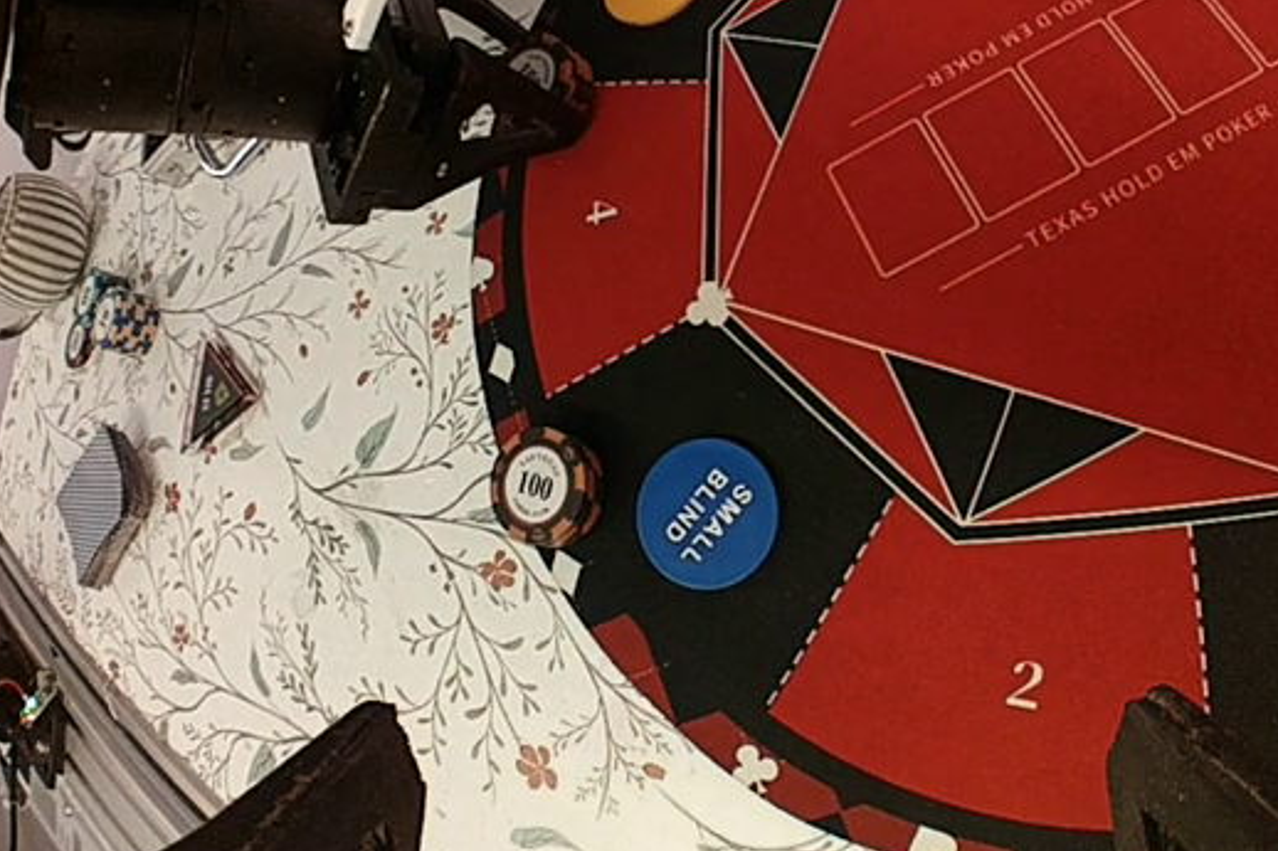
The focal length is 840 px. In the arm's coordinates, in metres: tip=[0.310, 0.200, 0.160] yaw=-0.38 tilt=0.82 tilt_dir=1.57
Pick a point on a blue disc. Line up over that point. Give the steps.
Blue disc: at (709, 499)
Going straight down, the gripper lands at: (955, 648)
Error right in the image ≈ -0.074 m
Error up in the image ≈ 0.049 m
Image right, in the arm's axes = (cos(yaw), sin(yaw)) = (cos(-0.38), sin(-0.38)) = (0.929, -0.371)
Image up, in the arm's axes = (-sin(yaw), cos(yaw)) = (0.371, 0.929)
Move = error right × image right + error up × image up = -0.074 × (0.929, -0.371) + 0.049 × (0.371, 0.929) = (-0.051, 0.073) m
Target = tip + move = (0.310, 0.200) + (-0.051, 0.073) = (0.259, 0.273) m
Length of the move = √((-0.051)² + 0.073²) = 0.089 m
Lined up already (within 0.02 m)? 0.089 ≥ 0.02, so no
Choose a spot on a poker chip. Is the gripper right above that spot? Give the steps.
Poker chip: at (544, 474)
Going straight down, the gripper lands at: (955, 648)
Error right in the image ≈ -0.128 m
Error up in the image ≈ 0.057 m
Image right, in the arm's axes = (cos(yaw), sin(yaw)) = (cos(-0.38), sin(-0.38)) = (0.929, -0.371)
Image up, in the arm's axes = (-sin(yaw), cos(yaw)) = (0.371, 0.929)
Move = error right × image right + error up × image up = -0.128 × (0.929, -0.371) + 0.057 × (0.371, 0.929) = (-0.098, 0.100) m
Target = tip + move = (0.310, 0.200) + (-0.098, 0.100) = (0.212, 0.300) m
Length of the move = √((-0.098)² + 0.100²) = 0.140 m
Lined up (within 0.02 m)? 0.140 ≥ 0.02, so no
